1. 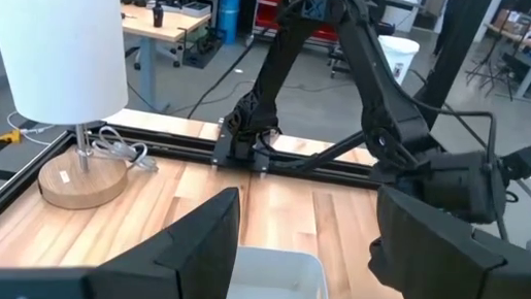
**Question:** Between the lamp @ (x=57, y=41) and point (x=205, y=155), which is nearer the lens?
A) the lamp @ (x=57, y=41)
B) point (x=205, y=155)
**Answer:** A

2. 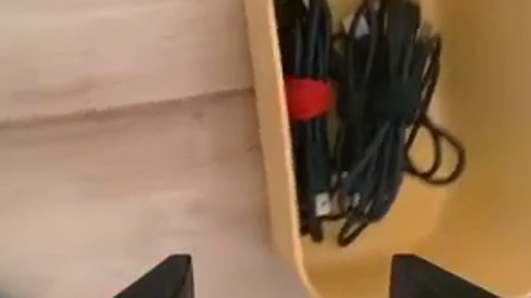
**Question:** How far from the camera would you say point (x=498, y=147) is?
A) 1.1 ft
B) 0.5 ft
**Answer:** A

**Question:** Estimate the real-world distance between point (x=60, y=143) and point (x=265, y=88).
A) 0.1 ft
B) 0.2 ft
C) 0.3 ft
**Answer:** C

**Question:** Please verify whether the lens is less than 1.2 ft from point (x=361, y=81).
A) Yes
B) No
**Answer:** A

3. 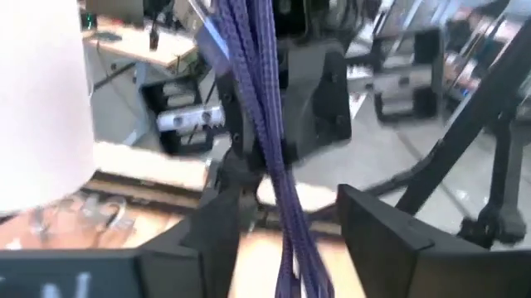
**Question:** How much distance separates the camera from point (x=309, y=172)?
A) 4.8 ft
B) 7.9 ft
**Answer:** B

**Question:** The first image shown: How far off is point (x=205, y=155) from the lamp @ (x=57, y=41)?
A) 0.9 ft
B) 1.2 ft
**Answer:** B

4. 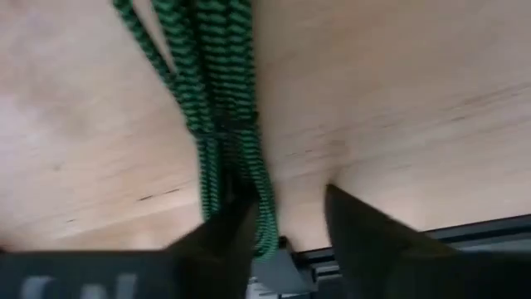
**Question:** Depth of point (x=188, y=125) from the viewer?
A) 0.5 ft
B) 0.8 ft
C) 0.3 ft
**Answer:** C

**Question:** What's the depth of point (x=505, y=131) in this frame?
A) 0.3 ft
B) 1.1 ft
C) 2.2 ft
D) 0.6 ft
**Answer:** A

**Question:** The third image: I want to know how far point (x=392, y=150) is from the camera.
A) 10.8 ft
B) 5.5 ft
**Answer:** A

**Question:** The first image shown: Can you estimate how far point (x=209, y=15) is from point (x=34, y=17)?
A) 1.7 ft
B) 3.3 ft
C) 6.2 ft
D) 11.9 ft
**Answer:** C

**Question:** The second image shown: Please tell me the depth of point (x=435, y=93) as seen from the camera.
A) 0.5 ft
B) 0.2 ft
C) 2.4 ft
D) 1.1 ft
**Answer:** D

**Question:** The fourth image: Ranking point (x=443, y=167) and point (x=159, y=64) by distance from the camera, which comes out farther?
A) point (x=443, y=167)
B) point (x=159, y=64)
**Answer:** A

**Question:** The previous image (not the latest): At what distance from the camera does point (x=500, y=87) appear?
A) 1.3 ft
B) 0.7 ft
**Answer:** A

